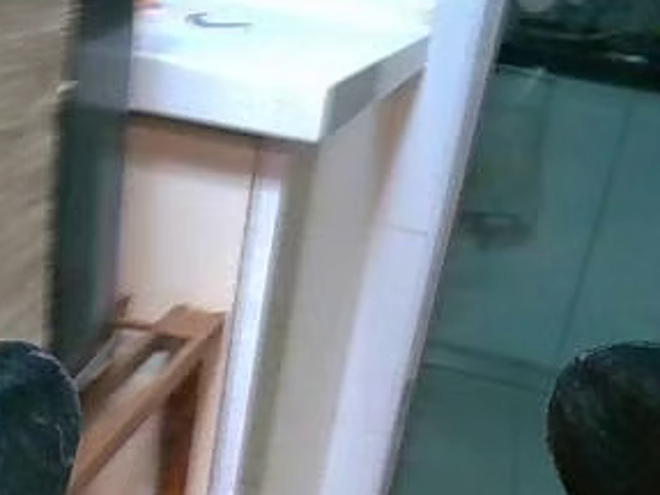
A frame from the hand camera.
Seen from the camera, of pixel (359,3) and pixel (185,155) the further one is pixel (359,3).
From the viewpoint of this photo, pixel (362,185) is ninety-seven centimetres away.
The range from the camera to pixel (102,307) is forty-eight centimetres.
